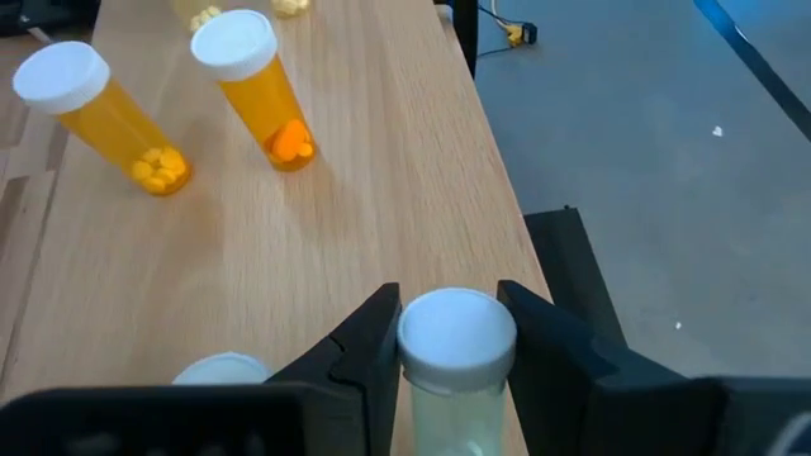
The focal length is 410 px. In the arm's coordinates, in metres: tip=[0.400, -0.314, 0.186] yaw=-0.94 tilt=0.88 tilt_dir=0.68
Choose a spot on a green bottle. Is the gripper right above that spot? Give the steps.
Green bottle: pixel (458, 348)
Where the gripper would land: (453, 297)
Error right in the picture ≈ 0.000 m
Error up in the picture ≈ -0.017 m
Picture right, in the arm's axes = (cos(yaw), sin(yaw)) = (cos(-0.94), sin(-0.94)) = (0.590, -0.808)
Picture up, in the arm's axes = (-sin(yaw), cos(yaw)) = (0.808, 0.590)
Move = error right × picture right + error up × picture up = 0.000 × (0.590, -0.808) + (-0.017) × (0.808, 0.590) = (-0.014, -0.010) m
Goal = tip + move = (0.400, -0.314) + (-0.014, -0.010) = (0.386, -0.324) m
Distance to move = √((-0.014)² + (-0.010)²) = 0.017 m
Lined up (within 0.02 m)? 0.017 < 0.02, so yes
